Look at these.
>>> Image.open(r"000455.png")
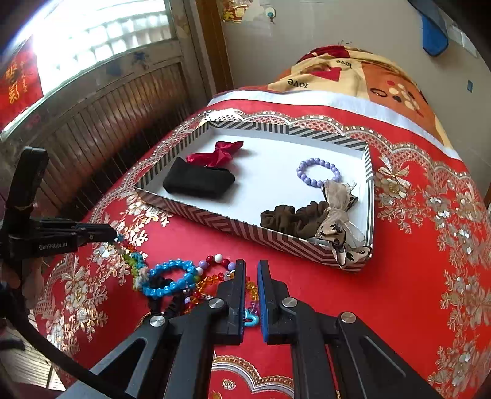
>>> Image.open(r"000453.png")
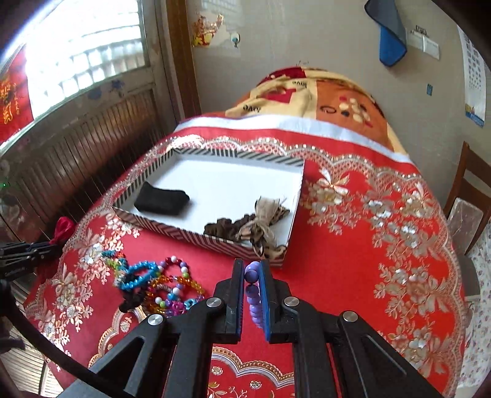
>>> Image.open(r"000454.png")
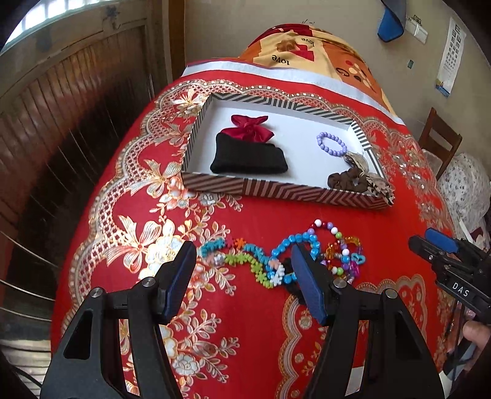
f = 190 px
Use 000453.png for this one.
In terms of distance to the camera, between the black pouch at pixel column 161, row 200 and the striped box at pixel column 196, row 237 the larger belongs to the black pouch.
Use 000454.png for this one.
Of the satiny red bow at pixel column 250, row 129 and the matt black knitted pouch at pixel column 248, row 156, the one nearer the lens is the matt black knitted pouch.
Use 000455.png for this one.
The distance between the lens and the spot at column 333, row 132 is 31 cm.
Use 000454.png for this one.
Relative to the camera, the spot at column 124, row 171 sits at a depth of 25 cm.
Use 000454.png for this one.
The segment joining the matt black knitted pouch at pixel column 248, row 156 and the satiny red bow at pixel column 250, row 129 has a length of 7 cm.
